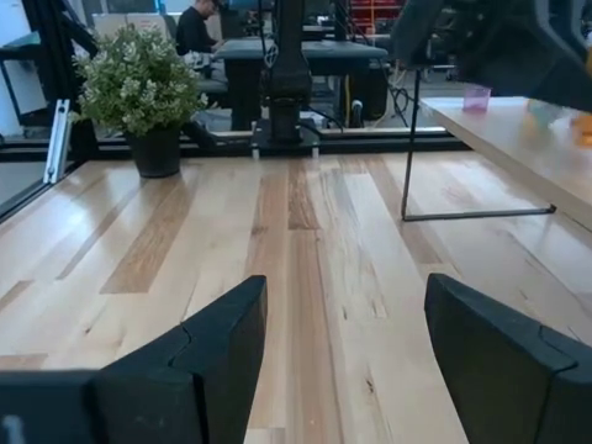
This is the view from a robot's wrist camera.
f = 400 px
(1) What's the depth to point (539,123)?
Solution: 12.8 in
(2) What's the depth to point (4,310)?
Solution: 14.4 in
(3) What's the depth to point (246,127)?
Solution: 44.4 in
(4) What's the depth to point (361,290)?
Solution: 14.7 in
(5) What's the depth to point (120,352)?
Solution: 12.4 in
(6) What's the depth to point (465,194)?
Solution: 22.3 in
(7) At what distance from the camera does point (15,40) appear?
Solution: 149.9 in
